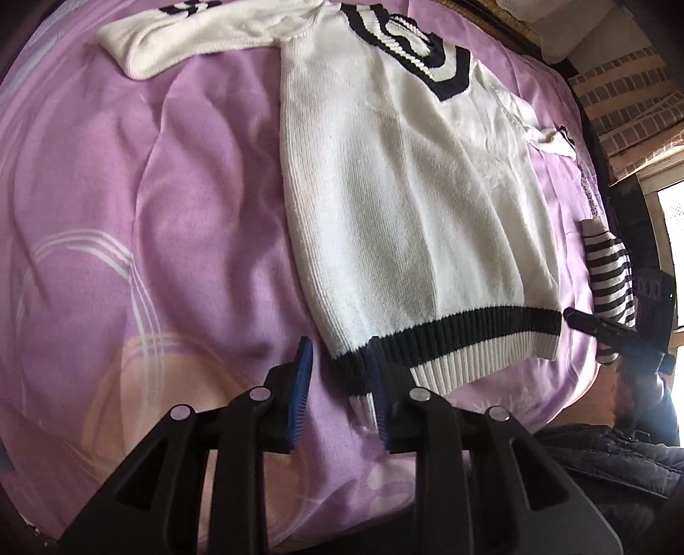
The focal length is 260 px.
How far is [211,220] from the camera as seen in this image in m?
0.143

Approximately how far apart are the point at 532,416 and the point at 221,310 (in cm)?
31.2

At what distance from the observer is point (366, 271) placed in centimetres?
15.5

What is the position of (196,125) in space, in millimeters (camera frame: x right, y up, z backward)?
(-105, 115, -149)

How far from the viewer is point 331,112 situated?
157 millimetres

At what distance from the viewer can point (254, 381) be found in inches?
5.29

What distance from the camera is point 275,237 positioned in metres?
0.146

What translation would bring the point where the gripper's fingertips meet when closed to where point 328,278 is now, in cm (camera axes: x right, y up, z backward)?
(-0.6, 3.6, -1.3)

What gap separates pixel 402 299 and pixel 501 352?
0.350ft

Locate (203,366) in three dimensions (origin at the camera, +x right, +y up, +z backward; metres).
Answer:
(-0.075, -0.048, -0.127)

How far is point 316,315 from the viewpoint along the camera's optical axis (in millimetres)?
141

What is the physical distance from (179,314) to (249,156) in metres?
0.109

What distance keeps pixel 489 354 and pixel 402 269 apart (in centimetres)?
10.0

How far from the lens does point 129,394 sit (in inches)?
4.10

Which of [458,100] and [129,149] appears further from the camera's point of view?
[458,100]

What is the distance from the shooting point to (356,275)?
0.500 feet

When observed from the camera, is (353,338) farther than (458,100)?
No

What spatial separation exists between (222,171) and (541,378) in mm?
353

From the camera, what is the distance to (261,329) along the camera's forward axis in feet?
0.452

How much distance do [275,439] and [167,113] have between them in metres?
0.222

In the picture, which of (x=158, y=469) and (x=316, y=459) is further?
(x=316, y=459)

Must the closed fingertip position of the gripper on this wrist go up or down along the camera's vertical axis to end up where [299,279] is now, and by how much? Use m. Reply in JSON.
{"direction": "up", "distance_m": 0.035}

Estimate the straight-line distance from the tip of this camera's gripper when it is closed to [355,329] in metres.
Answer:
0.017

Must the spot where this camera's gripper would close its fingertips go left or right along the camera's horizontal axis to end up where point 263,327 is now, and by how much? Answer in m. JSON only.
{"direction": "left", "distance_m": 0.041}

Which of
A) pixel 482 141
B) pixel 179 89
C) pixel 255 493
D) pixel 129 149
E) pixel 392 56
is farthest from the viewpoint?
pixel 482 141

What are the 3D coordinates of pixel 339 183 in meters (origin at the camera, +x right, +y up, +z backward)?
(0.000, 0.059, -0.155)

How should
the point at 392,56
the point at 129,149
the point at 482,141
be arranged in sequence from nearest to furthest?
the point at 129,149, the point at 392,56, the point at 482,141
